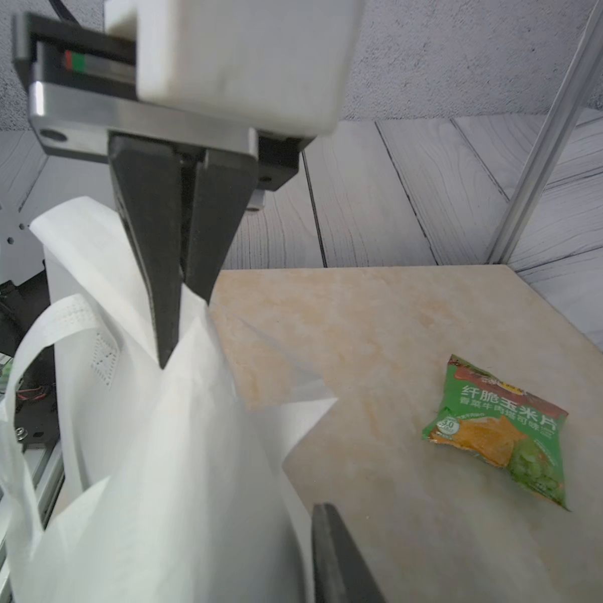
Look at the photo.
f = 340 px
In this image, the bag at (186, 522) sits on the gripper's left.
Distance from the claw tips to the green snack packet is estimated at 34.6 cm.
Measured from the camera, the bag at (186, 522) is 8.4 cm away.
